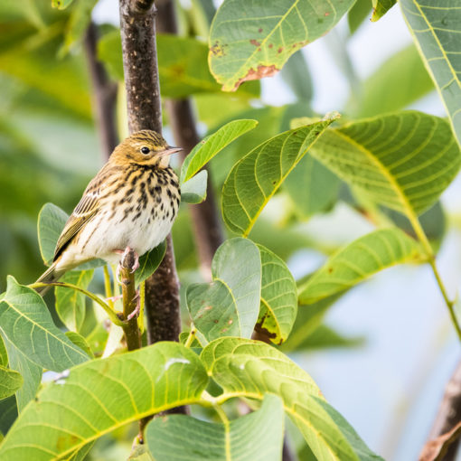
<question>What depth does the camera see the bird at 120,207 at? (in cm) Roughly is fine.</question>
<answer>79</answer>
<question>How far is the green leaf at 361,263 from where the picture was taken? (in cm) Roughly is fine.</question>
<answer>72</answer>
